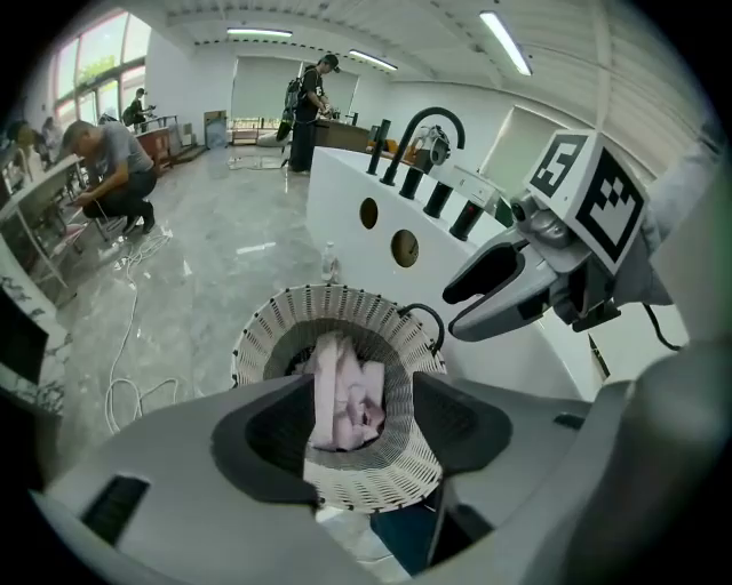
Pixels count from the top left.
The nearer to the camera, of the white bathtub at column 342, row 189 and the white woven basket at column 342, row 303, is the white woven basket.
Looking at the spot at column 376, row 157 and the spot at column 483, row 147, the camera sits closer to the spot at column 376, row 157.
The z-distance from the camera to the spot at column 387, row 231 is 20.4in.
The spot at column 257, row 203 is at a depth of 50.1in.
